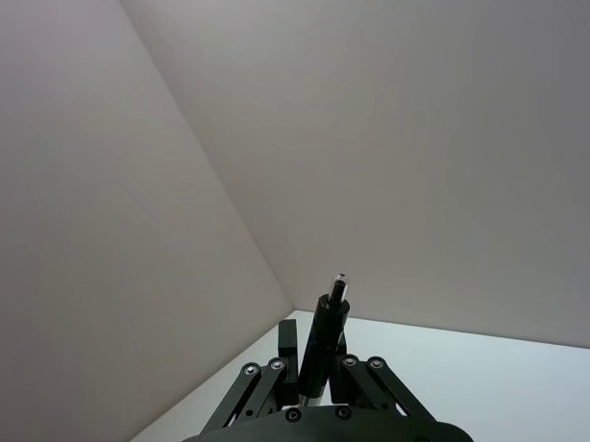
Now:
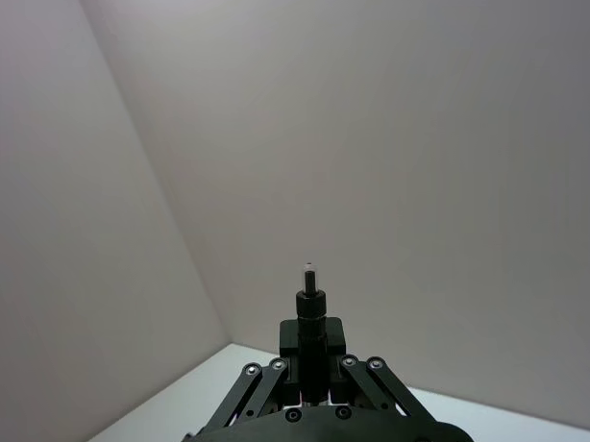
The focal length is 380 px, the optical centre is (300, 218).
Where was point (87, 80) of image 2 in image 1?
[125, 64]
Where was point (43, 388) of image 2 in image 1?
[126, 361]
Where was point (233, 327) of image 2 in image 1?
[294, 293]
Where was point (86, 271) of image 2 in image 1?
[148, 250]
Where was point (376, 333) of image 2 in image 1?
[444, 281]
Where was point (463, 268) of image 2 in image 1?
[540, 195]
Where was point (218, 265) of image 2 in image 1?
[272, 233]
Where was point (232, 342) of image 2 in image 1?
[295, 309]
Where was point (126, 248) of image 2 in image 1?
[182, 225]
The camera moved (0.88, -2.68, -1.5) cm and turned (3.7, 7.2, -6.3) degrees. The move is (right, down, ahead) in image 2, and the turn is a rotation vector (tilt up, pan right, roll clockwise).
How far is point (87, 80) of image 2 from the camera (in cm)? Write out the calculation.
Same point in image 1: (125, 64)
Lens distortion: small
Corrected for the turn = (125, 64) rotated by (-3.7, -7.2, 6.3) degrees = (87, 61)
Parallax in y = 61 - 80 = -19 px
Pixels from centre = 61 - 218 = -157 px
Depth = (focal length · move down - pixels from centre · move ahead) / parallax = (380 · (-2.68) - (-157) · (-1.5)) / (-19) = (-1018.4 - 235.5) / (-19) = -1253.9 / (-19) = 66.0 cm
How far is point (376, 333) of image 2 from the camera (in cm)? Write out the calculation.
Same point in image 1: (444, 281)
Lens distortion: small
Corrected for the turn = (444, 281) rotated by (-3.7, -7.2, 6.3) degrees = (384, 316)
Parallax in y = 316 - 333 = -17 px
Pixels from centre = 316 - 218 = 98 px
Depth = (focal length · move down - pixels from centre · move ahead) / parallax = (380 · (-2.68) - 98 · (-1.5)) / (-17) = (-1018.4 - (-147)) / (-17) = -871.4 / (-17) = 51.3 cm
